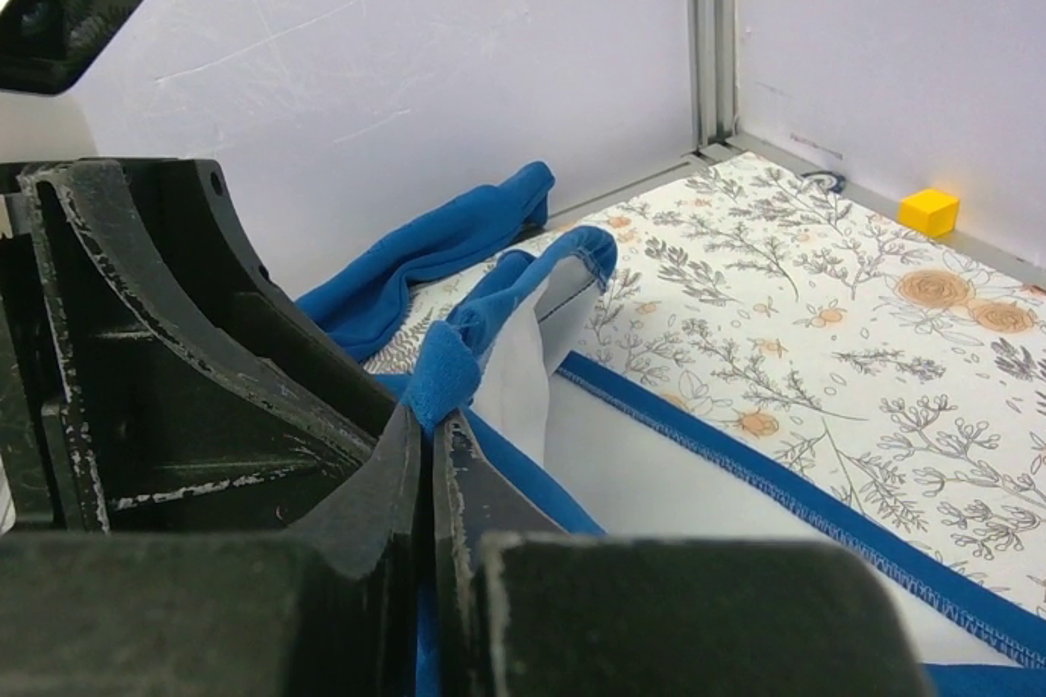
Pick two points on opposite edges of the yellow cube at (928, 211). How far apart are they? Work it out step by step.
True size ≈ 3.9 cm
Edges: (901, 202), (955, 220)
Size in pixels = sqrt((955 - 901)^2 + (220 - 202)^2) = 57 px
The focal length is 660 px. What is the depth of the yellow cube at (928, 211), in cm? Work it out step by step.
Depth = focal length * true size / size in pixels = 660 * 3.9 / 57 = 45.2 cm
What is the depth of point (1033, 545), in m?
0.29
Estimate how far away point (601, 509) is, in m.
0.36
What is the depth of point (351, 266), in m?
0.55
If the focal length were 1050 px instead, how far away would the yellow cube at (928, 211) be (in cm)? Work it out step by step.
Depth = focal length * true size / size in pixels = 1050 * 3.9 / 57 = 71.8 cm
